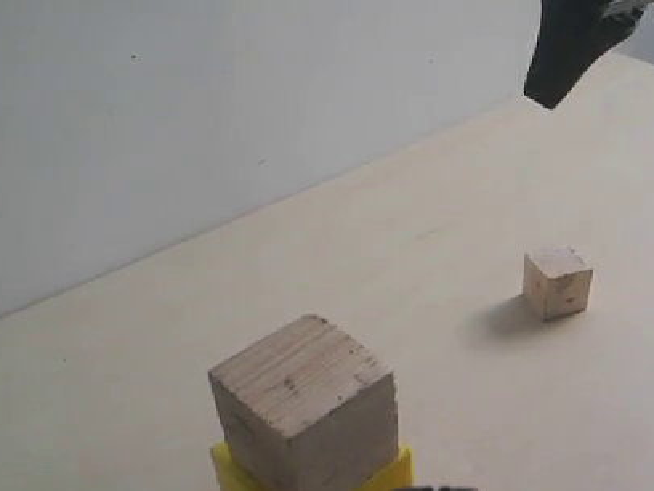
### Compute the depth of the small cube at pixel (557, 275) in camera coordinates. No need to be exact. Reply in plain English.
It's 24 in away.

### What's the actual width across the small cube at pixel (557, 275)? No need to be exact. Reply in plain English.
I'd estimate 2 in.

